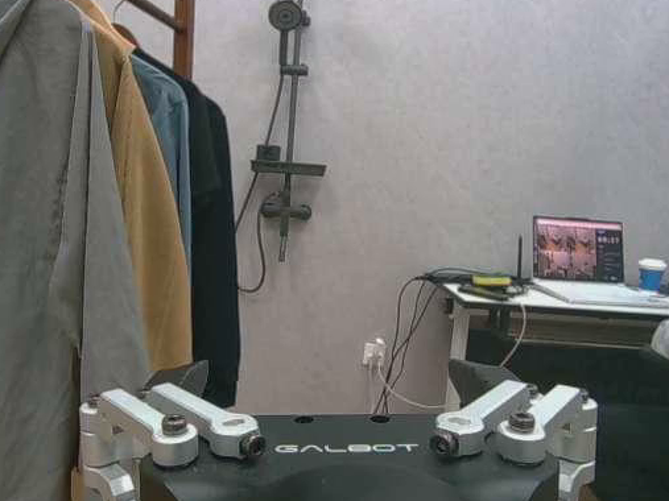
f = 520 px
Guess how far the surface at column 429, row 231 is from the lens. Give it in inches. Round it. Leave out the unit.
83
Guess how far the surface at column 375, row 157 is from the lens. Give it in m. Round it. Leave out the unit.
2.05
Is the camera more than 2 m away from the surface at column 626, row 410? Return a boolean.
False
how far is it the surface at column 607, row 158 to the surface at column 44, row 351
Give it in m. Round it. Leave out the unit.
2.12
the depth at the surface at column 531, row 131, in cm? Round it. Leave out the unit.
208
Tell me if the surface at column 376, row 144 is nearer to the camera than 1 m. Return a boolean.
False
